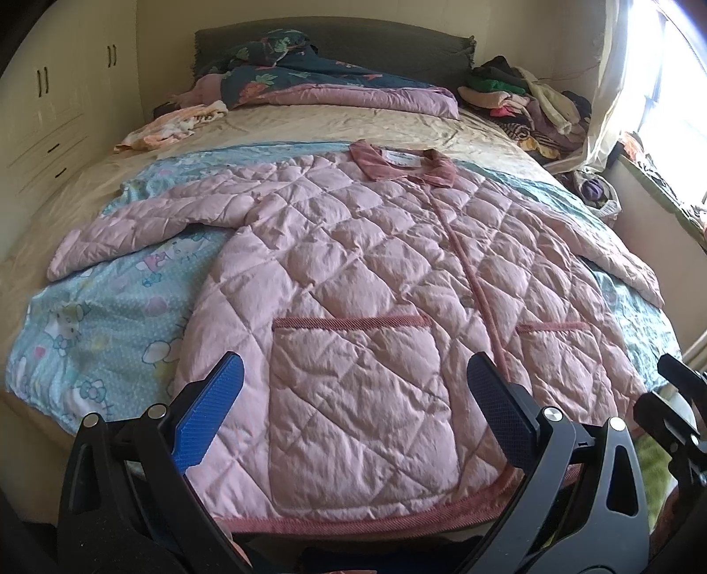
the spot at pixel (266, 407) depth value: 19.4 centimeters.
camera-to-spot at pixel (446, 428) distance: 19.0 centimeters.
depth at the spot at pixel (295, 52): 113.6 centimeters.
estimated 3D distance, the spot at pixel (334, 454) to the spot at pixel (366, 106): 136.7 centimeters.
distance the spot at pixel (266, 407) to the spot at pixel (446, 428): 14.7 centimeters.
est. distance the spot at pixel (295, 52) to the spot at pixel (389, 275): 160.9 centimeters.
the spot at pixel (153, 176)/the spot at pixel (389, 275) farther from lens: The spot at pixel (153, 176).
